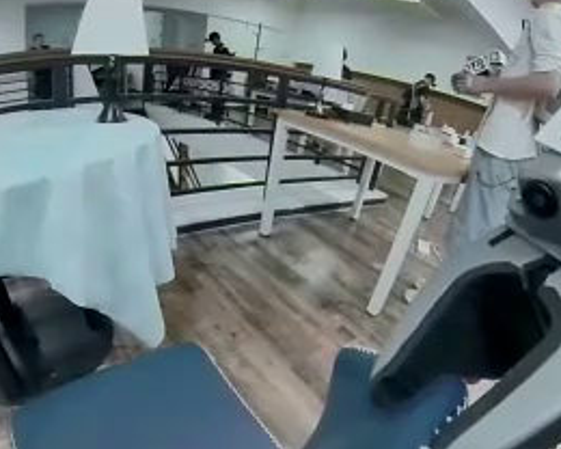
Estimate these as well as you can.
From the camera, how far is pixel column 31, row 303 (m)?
1.201 m
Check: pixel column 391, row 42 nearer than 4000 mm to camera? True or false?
false
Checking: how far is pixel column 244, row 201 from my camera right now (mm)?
2352 mm
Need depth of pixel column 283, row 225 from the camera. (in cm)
231.4 cm
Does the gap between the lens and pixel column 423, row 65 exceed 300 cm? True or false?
true
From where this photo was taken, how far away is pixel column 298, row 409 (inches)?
37.8 in
